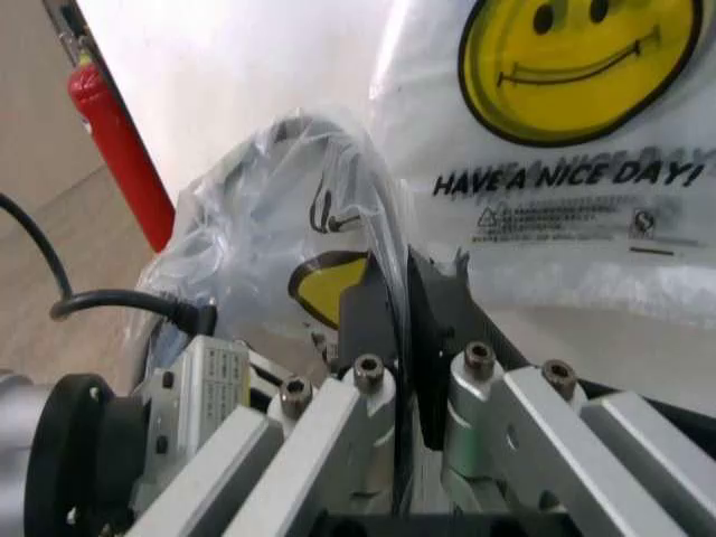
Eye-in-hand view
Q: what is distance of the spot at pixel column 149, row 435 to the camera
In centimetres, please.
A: 15.2 cm
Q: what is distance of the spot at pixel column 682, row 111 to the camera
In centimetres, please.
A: 26.8 cm
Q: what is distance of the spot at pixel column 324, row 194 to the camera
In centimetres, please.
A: 15.1 cm
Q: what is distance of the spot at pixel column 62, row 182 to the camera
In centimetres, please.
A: 173.2 cm
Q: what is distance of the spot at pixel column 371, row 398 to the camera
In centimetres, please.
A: 8.6 cm
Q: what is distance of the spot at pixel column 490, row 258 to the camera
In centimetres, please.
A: 36.5 cm
